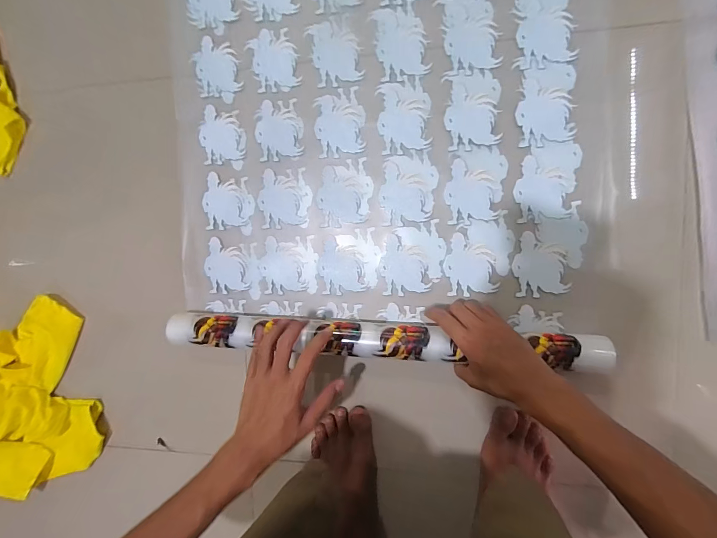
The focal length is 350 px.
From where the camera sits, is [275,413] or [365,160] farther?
[365,160]

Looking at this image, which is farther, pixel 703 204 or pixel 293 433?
pixel 703 204

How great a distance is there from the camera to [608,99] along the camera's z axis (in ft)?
1.44

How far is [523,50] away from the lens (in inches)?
18.02

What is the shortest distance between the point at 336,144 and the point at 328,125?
0.03 meters

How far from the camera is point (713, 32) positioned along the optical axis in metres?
0.42

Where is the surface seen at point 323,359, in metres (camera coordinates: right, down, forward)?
(-0.055, 0.141, 0.545)

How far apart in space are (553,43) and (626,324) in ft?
1.24

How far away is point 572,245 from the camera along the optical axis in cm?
46.4

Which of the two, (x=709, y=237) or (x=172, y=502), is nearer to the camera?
(x=172, y=502)

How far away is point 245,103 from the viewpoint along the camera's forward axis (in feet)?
1.73

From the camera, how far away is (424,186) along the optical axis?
48.8cm

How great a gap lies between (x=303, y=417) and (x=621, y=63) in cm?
58.3

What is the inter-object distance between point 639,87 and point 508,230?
0.758 ft

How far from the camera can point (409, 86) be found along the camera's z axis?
19.11 inches

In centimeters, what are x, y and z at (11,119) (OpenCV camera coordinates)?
(-58.2, -25.2, 58.7)

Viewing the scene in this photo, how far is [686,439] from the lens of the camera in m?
0.46

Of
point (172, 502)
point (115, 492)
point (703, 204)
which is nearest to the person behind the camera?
point (172, 502)

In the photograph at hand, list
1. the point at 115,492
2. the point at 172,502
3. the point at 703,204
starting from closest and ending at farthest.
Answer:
the point at 172,502 < the point at 703,204 < the point at 115,492

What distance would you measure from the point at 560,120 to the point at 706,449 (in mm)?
470

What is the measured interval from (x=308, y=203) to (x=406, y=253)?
16.3cm

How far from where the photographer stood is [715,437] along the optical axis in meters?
0.46

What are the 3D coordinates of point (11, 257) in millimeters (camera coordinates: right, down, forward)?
(-682, -24, 687)
